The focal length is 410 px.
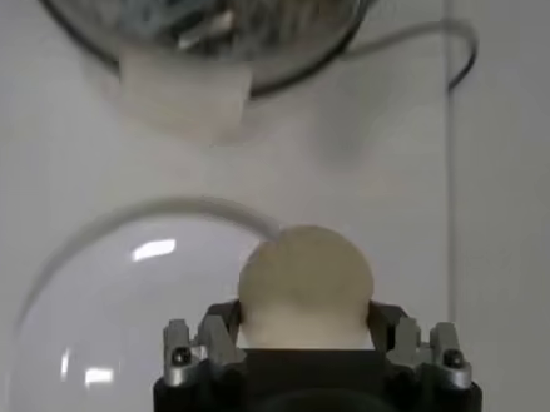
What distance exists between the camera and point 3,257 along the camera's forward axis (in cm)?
41.3

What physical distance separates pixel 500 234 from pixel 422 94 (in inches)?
8.13

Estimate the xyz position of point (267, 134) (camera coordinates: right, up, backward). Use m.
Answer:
(-0.009, 0.084, -0.489)

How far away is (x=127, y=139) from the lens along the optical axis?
0.454m

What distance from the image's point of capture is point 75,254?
427 mm

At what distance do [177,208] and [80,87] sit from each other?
16.9 cm

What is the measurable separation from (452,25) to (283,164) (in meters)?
0.317

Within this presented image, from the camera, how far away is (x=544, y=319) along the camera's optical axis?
0.432 meters

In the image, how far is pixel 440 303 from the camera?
19.89 inches

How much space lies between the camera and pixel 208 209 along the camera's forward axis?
46.2 centimetres

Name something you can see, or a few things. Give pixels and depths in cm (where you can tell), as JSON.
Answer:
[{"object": "steamer", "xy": [206, 29]}, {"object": "baozi", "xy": [305, 286]}, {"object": "plate", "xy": [90, 343], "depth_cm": 41.5}]

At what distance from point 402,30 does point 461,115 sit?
0.460ft

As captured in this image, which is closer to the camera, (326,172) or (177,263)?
(177,263)

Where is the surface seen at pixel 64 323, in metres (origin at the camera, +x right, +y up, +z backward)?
(-0.211, -0.118, -0.412)

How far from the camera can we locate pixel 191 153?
0.467 meters

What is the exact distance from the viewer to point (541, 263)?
1.462 feet

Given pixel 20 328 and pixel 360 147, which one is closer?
pixel 20 328
